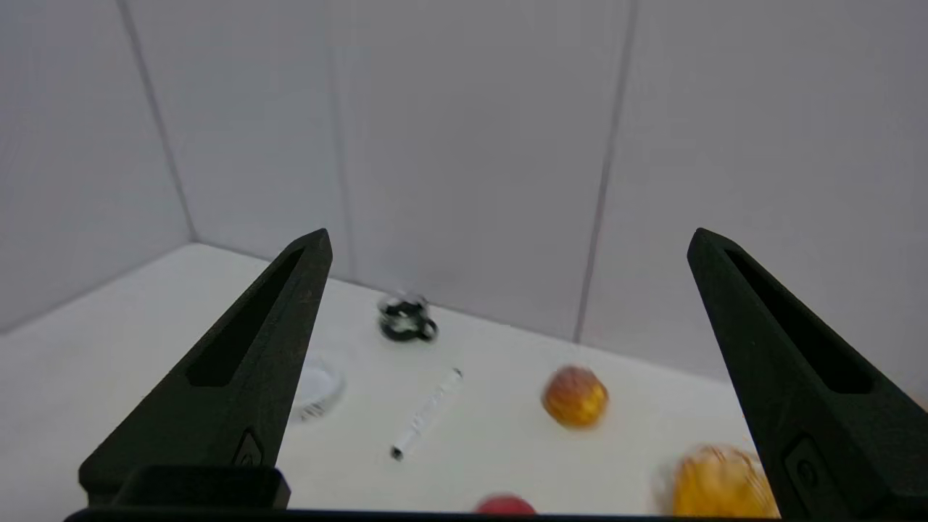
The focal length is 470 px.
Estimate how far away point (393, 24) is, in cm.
59.8
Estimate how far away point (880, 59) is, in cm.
43.6
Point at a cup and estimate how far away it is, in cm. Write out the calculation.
Pixel: (407, 318)
Edge pixels: (378, 317), (430, 317)
Span in pixels = 430 − 378 = 52 px
Actual span ≈ 7.8 cm
Depth = focal length × actual span ÷ span in pixels = 470 × 7.8 ÷ 52 = 70.5 cm
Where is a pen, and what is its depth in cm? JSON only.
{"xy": [426, 415], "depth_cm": 59.1}
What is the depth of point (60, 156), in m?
0.730
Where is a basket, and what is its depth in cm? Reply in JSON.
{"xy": [715, 481], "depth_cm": 46.0}
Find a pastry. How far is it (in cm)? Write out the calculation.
Pixel: (576, 397)
Edge pixels: (552, 375), (599, 421)
Span in pixels = √((599 − 552)² + (421 − 375)²) = 66 px
Actual span ≈ 7.6 cm
Depth = focal length × actual span ÷ span in pixels = 470 × 7.6 ÷ 66 = 54.1 cm
